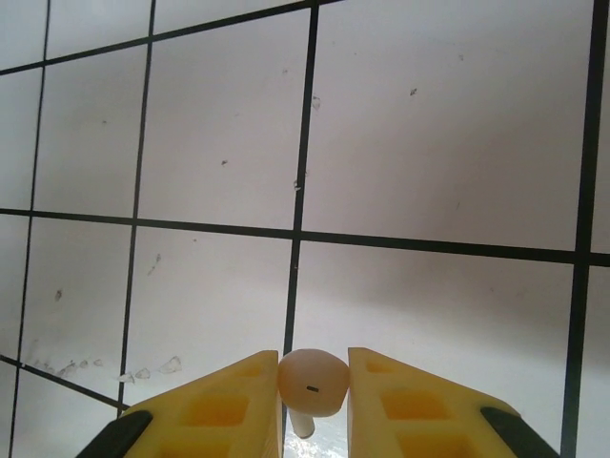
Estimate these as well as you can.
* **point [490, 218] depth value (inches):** 5.0
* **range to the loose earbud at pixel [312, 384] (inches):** 3.5
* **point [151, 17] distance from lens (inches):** 8.1
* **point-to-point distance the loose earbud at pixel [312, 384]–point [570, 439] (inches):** 3.5
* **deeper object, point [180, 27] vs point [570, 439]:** point [180, 27]
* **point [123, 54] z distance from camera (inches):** 8.4
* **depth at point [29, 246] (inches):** 9.8
